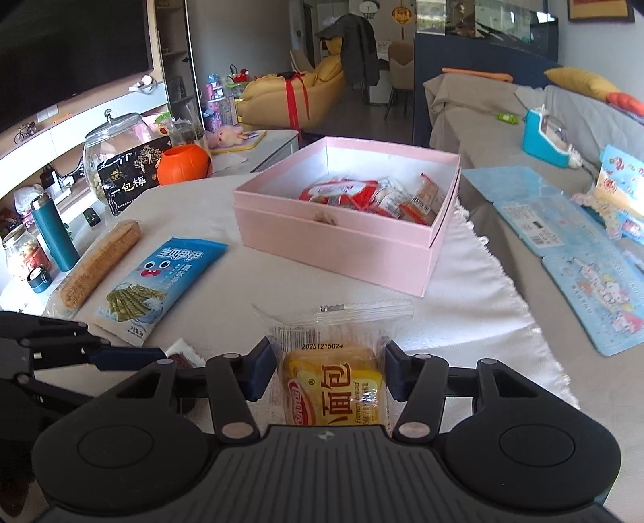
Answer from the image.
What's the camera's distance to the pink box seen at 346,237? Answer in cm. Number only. 24.5
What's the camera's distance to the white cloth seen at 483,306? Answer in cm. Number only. 22.8
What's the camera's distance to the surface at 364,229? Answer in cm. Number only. 23.5
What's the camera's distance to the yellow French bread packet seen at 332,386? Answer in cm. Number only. 10.1
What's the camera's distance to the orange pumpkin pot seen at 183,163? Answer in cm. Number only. 65.1
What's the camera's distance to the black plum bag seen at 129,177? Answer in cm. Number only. 68.9
